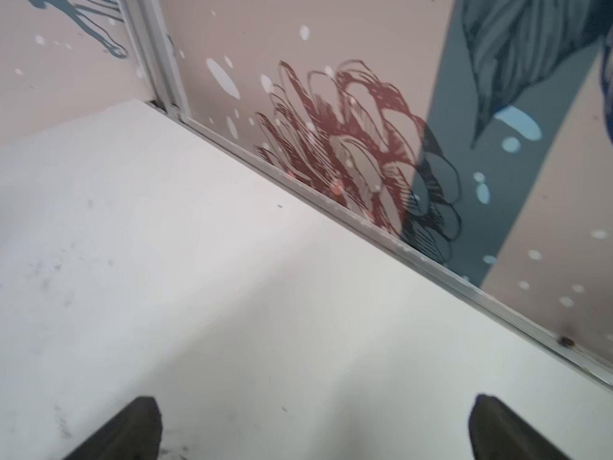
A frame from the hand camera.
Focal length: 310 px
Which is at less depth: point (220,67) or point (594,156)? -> point (594,156)
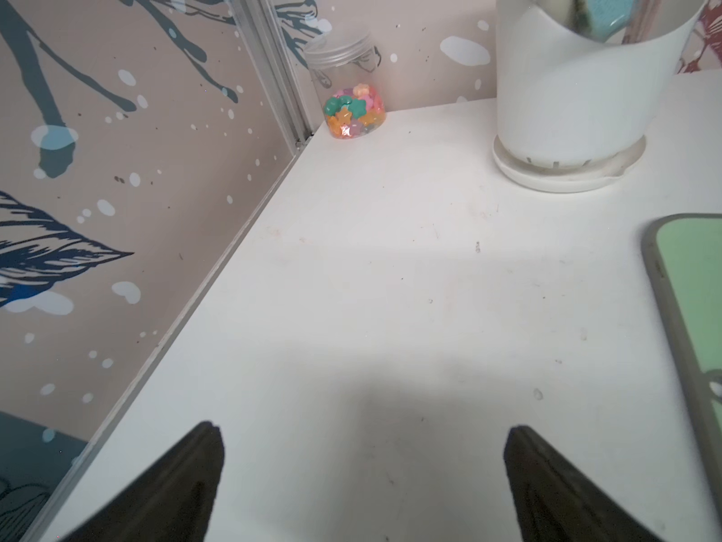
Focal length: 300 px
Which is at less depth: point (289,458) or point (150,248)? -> point (289,458)
